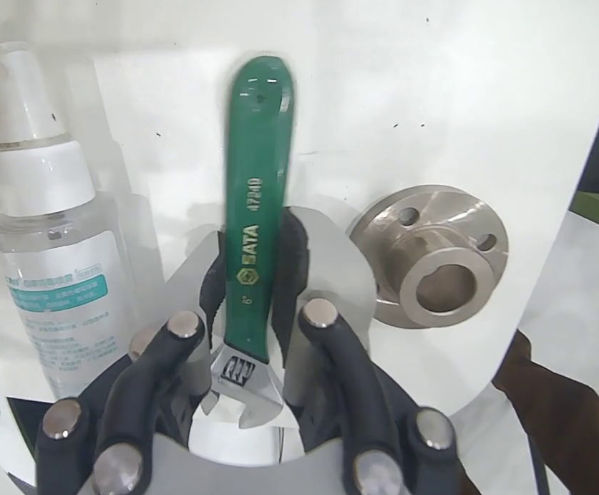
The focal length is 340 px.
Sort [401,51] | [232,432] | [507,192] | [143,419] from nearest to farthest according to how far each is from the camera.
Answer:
[143,419] → [401,51] → [507,192] → [232,432]

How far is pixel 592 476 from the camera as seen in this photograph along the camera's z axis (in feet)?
1.663

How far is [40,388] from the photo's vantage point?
6.29 inches

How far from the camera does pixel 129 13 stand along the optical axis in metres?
0.095

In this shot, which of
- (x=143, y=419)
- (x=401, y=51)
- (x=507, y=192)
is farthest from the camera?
(x=507, y=192)

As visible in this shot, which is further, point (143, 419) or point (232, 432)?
point (232, 432)

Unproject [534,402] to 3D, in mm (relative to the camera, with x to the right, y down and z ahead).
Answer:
(438, 288, 673)

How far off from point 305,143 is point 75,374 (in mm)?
109

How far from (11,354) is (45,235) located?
105 millimetres

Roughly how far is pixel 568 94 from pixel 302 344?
114 millimetres

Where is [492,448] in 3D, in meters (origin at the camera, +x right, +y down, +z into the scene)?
(0.627, 0.653, 1.166)

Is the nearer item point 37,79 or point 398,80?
point 37,79

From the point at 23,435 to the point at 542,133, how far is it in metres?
0.777

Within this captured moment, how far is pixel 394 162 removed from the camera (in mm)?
119

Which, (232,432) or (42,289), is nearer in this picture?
(42,289)

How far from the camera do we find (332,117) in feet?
0.366

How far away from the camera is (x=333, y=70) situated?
4.16 inches

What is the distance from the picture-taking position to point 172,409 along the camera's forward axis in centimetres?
7.6

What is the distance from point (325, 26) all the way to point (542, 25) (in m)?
0.065

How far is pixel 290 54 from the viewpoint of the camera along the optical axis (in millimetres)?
103

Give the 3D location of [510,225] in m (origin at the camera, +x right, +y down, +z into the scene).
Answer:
(0.075, -0.008, 0.130)

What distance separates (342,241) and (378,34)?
63 mm

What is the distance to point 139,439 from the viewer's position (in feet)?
0.196
